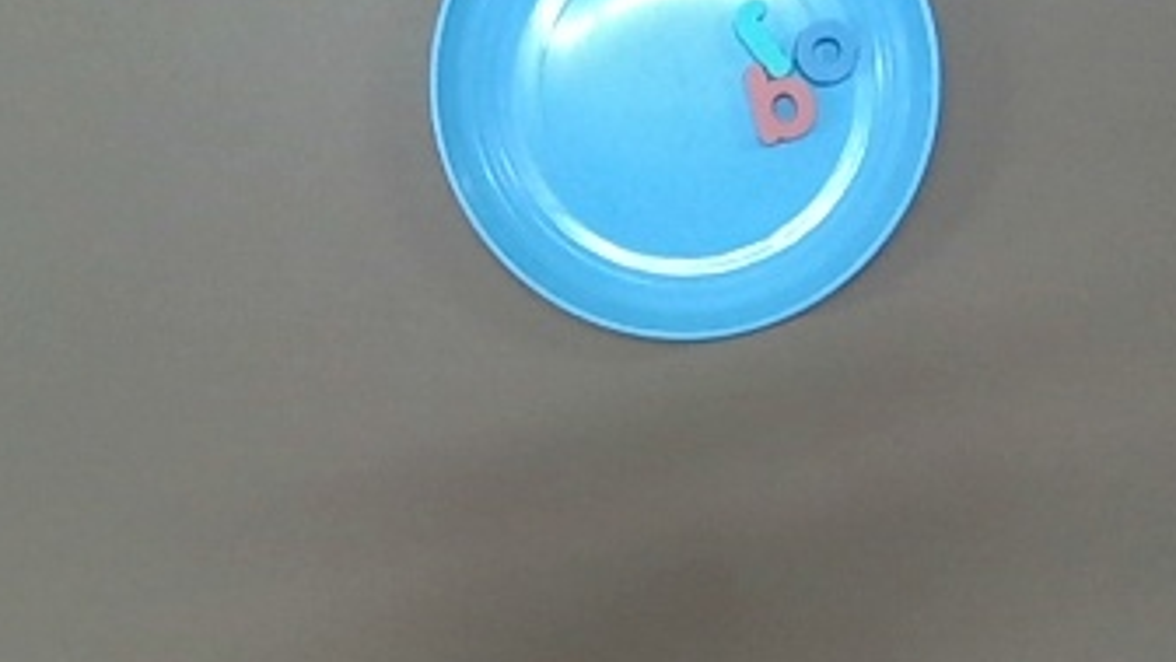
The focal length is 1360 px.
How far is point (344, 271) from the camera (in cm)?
56.2
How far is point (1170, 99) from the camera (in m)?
0.548
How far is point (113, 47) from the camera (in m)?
0.550
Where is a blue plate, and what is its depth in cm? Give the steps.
Position in the image: (684, 57)
Edge pixels: (435, 82), (939, 82)
Apparent size = 939 − 435 = 504 px
Physical size ≈ 19.6 cm
Distance = focal length × physical size / apparent size = 1360 × 19.6 / 504 = 52.9 cm
